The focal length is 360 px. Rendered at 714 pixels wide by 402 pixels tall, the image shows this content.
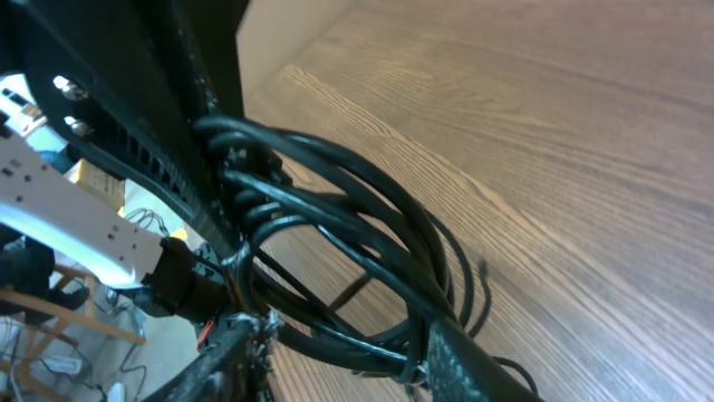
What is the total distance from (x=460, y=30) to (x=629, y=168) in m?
0.422

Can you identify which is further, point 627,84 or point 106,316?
point 106,316

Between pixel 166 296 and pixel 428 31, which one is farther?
pixel 428 31

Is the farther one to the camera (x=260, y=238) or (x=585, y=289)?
(x=585, y=289)

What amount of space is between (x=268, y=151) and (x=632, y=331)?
35.4 centimetres

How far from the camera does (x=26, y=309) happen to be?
168.2 cm

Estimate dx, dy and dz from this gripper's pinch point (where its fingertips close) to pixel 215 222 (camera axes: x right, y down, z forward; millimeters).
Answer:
(-41, -28, 13)

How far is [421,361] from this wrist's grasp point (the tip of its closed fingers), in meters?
0.040

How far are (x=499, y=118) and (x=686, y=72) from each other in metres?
0.206

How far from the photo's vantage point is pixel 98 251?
14.49 inches

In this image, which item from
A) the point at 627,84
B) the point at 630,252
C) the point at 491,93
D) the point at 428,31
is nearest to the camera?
the point at 630,252

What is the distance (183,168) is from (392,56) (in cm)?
71.6

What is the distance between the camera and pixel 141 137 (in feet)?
0.327

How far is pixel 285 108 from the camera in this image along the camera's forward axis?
0.833 meters

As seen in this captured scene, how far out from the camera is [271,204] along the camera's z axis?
0.107m

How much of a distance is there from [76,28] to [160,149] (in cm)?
3.2

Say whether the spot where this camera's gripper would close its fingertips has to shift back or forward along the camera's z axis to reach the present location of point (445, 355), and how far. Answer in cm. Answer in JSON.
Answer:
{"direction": "back", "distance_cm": 1.8}

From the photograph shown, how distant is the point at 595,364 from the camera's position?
0.306 meters

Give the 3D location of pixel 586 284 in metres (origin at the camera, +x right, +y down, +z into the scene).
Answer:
(0.223, 0.081, 0.344)

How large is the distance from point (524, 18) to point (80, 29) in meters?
0.691

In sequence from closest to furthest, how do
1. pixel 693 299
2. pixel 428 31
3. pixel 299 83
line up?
pixel 693 299 < pixel 428 31 < pixel 299 83

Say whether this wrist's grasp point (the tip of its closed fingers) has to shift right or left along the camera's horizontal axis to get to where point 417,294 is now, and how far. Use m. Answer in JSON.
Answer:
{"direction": "right", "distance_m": 0.019}

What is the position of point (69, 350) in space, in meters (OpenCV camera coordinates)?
(-1.595, 0.846, 2.017)

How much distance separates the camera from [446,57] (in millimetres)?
652

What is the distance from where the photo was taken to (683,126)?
38.4cm

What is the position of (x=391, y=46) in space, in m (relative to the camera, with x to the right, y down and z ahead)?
(0.080, -0.326, 0.771)

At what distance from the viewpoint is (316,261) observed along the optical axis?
525 mm
